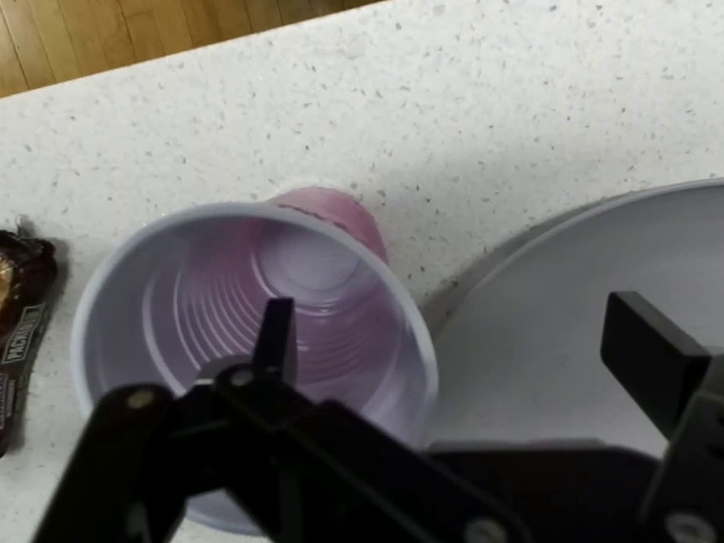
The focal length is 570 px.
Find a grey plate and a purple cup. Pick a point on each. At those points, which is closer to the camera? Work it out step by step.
Grey plate: at (723, 246), depth ≈ 23.3 cm
Purple cup: at (181, 288), depth ≈ 18.6 cm
Comparison: 18.6 < 23.3
Closer to the camera: purple cup
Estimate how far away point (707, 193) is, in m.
0.22
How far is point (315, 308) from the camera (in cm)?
25.7
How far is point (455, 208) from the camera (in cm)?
24.4
